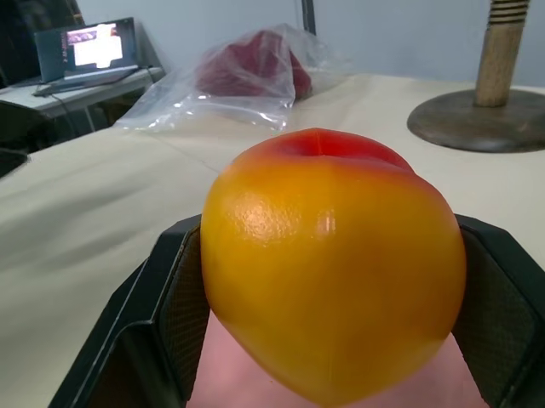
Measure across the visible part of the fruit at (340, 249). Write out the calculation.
Actual size ≈ 5.4 cm
Endpoints: (243, 347), (416, 175)
Size in the image = √((416 - 243)² + (347 - 175)²) = 244 px
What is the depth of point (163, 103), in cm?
52.3
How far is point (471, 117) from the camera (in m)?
0.352
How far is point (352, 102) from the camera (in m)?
0.495
